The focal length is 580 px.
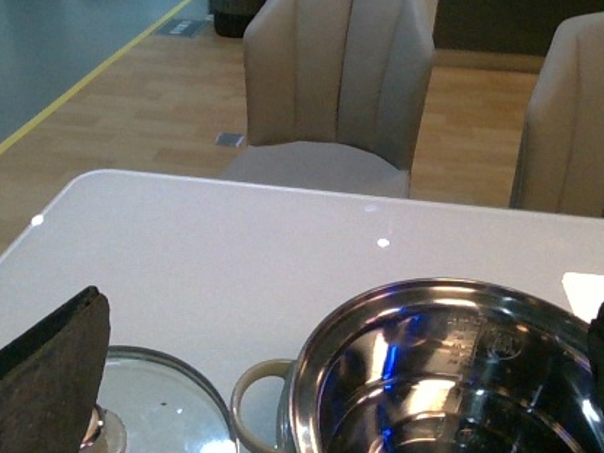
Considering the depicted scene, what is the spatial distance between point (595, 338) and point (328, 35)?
1.457 m

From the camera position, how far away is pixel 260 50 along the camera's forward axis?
1.431 meters

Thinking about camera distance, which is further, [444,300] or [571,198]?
[571,198]

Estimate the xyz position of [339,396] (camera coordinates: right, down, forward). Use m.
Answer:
(0.025, 0.116, 0.406)

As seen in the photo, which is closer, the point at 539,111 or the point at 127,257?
the point at 127,257

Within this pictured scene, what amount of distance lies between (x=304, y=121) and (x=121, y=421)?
1.215m

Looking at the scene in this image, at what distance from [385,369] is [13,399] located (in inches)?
14.96

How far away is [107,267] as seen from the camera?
67.4 cm

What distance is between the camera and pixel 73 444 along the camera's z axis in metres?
0.090

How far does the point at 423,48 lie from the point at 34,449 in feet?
4.452

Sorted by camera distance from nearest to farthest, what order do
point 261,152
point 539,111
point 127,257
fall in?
point 127,257 → point 539,111 → point 261,152

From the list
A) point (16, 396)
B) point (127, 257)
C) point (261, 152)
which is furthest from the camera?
point (261, 152)

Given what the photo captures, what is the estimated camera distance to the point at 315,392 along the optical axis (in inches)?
14.62

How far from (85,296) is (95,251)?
2.105ft

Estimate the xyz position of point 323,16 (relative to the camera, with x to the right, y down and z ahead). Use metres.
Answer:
(0.053, -0.532, 1.447)

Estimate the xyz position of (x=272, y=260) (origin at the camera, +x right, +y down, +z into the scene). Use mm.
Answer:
(-36, 39, 697)

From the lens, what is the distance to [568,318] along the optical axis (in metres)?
0.417

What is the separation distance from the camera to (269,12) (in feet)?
4.621

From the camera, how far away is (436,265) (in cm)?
69.8

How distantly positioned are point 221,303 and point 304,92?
1.020 metres

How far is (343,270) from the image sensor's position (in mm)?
686

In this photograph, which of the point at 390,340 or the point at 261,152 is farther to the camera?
the point at 261,152

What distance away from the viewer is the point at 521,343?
1.399 feet
